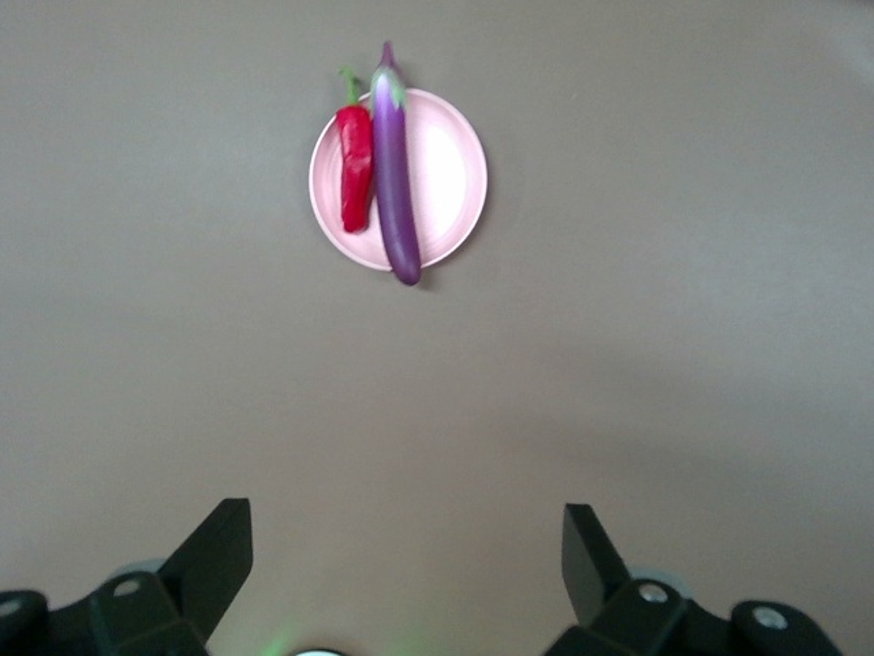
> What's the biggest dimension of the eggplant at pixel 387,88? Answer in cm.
Approximately 24.3 cm
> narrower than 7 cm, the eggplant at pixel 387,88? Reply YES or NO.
YES
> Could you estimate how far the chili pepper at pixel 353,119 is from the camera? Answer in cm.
Approximately 55.6 cm
